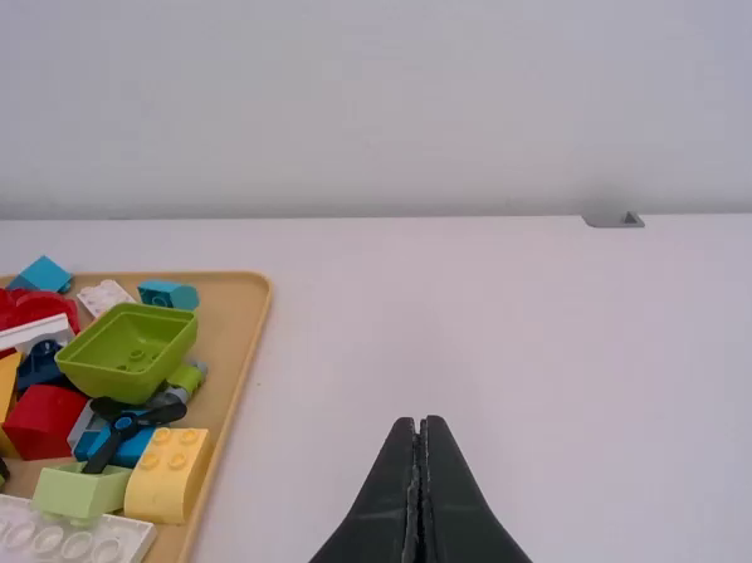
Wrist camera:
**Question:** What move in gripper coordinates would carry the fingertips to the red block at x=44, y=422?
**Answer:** Move 21.8 cm left, 13.7 cm down and 14.7 cm forward.

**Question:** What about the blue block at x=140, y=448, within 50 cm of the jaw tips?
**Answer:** yep

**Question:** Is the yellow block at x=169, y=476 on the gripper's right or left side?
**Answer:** Left, no doubt.

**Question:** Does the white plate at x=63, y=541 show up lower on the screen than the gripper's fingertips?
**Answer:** Yep.

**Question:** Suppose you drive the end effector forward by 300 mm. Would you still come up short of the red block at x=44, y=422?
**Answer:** nope

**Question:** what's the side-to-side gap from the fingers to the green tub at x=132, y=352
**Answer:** Maybe 19.4 cm left.

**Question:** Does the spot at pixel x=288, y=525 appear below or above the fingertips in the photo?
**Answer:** The spot at pixel x=288, y=525 appears below the fingertips in the photo.

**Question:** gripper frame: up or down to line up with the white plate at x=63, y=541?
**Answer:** Shift down.

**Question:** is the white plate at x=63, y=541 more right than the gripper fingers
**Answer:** nope

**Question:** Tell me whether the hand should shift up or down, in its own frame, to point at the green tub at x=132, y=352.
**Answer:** In the tool frame, pointing straight at the green tub at x=132, y=352 requires the gripper to move down.

